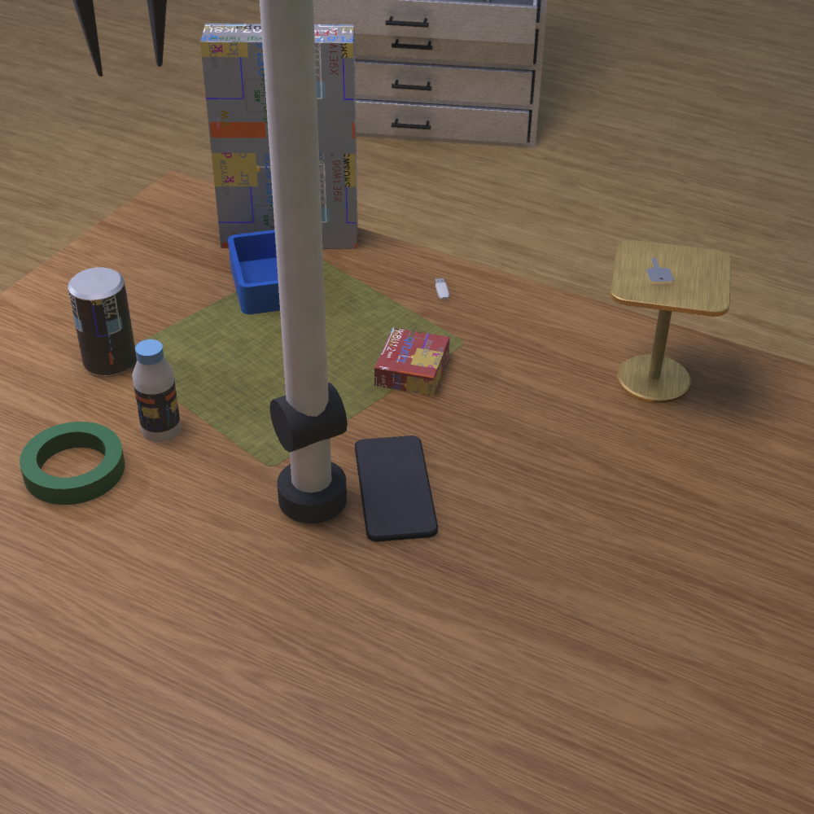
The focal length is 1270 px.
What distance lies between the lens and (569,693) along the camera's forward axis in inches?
47.46

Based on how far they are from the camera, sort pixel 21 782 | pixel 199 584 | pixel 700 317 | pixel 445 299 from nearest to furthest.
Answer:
pixel 21 782
pixel 199 584
pixel 445 299
pixel 700 317

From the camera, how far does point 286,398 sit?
129.7cm

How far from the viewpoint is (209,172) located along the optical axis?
10.543ft

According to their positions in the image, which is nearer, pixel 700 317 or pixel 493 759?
pixel 493 759

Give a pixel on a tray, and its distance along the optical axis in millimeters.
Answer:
(255, 271), 1737 millimeters

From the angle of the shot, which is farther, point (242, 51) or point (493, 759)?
point (242, 51)

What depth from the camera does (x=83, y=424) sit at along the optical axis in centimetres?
145.9

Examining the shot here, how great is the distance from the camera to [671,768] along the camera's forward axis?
1.143 metres

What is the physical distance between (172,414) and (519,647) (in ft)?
1.610

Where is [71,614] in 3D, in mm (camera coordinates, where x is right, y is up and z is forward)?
(-337, -209, 1273)

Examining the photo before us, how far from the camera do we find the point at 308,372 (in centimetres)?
125.6

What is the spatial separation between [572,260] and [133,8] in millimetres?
1873

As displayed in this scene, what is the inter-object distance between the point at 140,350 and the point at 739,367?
2.413ft

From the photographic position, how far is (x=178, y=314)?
1.665 metres

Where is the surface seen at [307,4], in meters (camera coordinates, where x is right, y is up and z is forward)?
(-0.080, 0.324, 1.022)

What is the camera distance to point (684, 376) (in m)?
1.563

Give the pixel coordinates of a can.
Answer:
[102, 321]

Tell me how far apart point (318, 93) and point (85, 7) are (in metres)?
0.323
